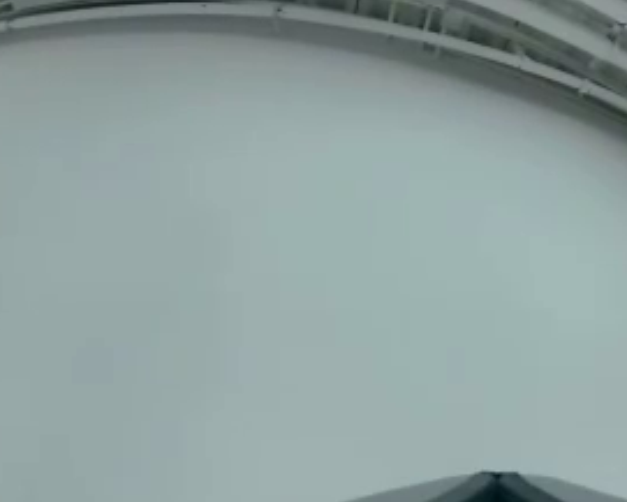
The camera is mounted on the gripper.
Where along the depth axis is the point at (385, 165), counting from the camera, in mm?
Maybe 985 mm.
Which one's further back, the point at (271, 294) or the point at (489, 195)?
It would be the point at (489, 195).
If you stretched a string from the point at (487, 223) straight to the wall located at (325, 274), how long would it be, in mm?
Approximately 456 mm.
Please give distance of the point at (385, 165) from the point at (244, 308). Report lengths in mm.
~538 mm
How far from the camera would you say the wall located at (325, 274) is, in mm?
Roughly 785 mm from the viewpoint.
